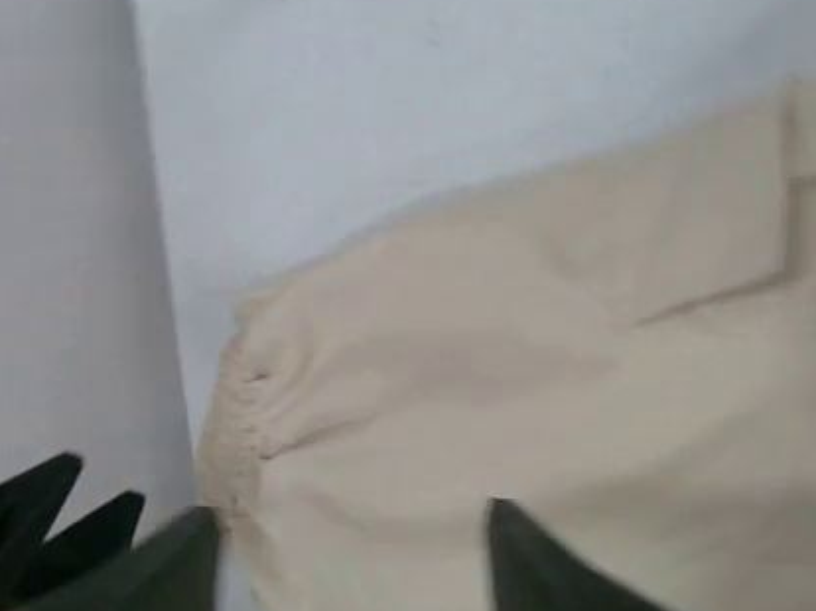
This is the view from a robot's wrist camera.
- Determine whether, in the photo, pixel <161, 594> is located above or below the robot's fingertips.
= below
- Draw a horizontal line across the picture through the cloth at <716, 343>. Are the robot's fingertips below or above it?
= below
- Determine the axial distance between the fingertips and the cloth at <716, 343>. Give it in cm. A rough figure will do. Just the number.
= 10
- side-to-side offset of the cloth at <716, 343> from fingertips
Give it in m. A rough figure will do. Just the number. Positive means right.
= 0.11
